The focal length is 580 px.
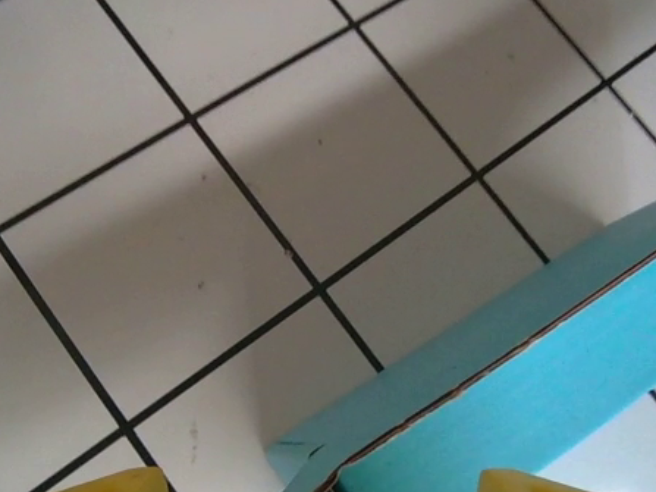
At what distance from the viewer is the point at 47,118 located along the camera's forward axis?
261mm

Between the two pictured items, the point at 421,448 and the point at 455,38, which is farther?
the point at 455,38

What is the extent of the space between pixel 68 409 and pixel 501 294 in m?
0.196

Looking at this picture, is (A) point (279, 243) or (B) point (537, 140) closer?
(A) point (279, 243)

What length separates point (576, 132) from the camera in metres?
0.310

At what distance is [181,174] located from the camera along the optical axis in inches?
10.41

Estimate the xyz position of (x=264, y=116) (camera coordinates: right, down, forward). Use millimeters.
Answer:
(-30, -61, 281)

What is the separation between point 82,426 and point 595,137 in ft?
0.934

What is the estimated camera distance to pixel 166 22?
28.7 cm

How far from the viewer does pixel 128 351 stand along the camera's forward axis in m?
0.236

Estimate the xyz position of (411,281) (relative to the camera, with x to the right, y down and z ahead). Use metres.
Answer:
(0.038, 0.016, 0.269)

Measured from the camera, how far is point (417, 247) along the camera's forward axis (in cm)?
27.4

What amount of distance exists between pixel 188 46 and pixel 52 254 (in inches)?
4.69

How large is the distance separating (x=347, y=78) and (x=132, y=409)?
18.6 centimetres

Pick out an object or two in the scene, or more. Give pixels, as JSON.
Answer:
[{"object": "paper box", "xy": [551, 372]}]

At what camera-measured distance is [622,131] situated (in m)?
0.316

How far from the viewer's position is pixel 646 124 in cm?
32.1

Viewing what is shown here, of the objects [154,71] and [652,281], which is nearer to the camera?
[652,281]
